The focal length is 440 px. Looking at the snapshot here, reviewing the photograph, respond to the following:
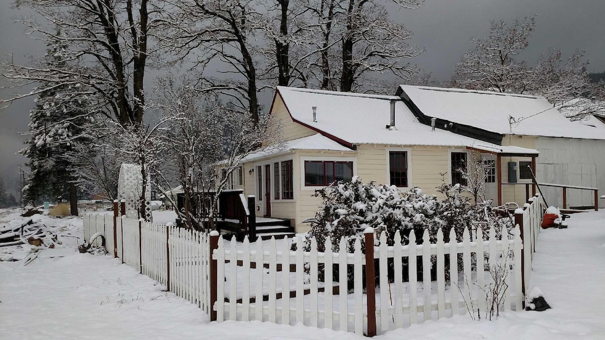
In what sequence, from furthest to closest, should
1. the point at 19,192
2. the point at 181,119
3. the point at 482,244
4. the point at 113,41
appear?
the point at 113,41 → the point at 181,119 → the point at 482,244 → the point at 19,192

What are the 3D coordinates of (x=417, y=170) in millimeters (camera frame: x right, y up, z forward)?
(4305, -28, 16625)

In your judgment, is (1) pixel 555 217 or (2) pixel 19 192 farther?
(1) pixel 555 217

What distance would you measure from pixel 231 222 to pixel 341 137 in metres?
4.72

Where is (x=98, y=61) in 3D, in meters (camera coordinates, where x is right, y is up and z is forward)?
(-10.22, 5.41, 22.23)

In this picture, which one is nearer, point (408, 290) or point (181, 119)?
point (408, 290)

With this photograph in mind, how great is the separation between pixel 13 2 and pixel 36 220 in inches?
339

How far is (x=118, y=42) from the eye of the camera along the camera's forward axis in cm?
2194

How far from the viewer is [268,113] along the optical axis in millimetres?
21219

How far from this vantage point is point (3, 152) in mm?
3430

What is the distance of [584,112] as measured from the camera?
94.3 feet

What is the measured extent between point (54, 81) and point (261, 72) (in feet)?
37.6

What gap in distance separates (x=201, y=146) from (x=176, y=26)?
38.9ft

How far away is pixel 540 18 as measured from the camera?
32.8 metres

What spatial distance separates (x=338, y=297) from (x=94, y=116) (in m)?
23.3

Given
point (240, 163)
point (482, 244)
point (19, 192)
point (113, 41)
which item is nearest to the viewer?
point (19, 192)

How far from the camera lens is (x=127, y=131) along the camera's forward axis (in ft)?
46.8

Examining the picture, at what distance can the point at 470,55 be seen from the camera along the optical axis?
3434 centimetres

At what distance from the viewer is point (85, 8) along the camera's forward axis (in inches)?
805

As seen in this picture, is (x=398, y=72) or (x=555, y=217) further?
(x=398, y=72)

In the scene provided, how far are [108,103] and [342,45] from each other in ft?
46.8

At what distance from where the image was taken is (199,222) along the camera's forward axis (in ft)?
33.3

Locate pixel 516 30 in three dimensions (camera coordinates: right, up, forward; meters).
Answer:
(15.83, 10.35, 32.91)
